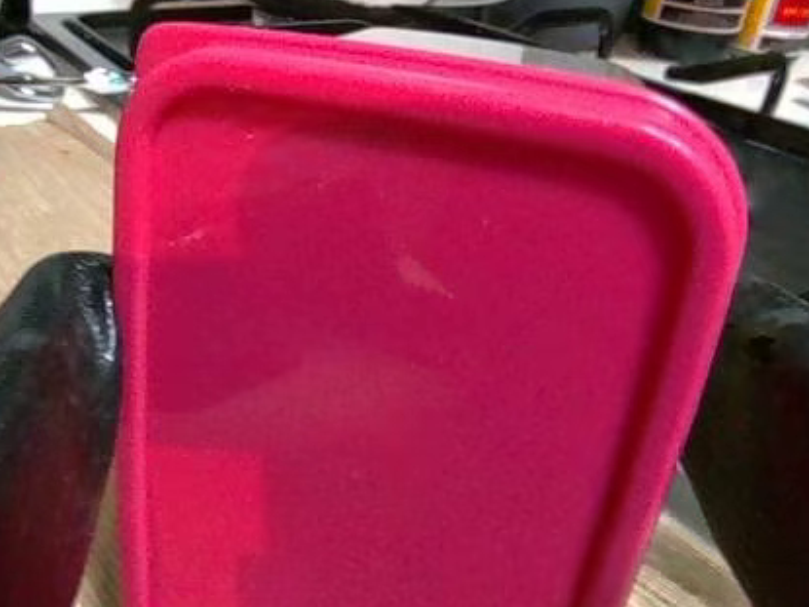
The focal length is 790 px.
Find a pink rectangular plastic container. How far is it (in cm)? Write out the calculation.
Location: (423, 285)
Edge pixels: (126, 355), (686, 430)
Size in pixels = sqrt((686 - 126)**2 + (430 - 355)**2) = 565 px
True size ~ 6.0 cm
Distance = focal length * true size / size in pixels = 790 * 6.0 / 565 = 8.4 cm
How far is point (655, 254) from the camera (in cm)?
7.2
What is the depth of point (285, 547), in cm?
9.8
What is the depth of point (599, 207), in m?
0.072
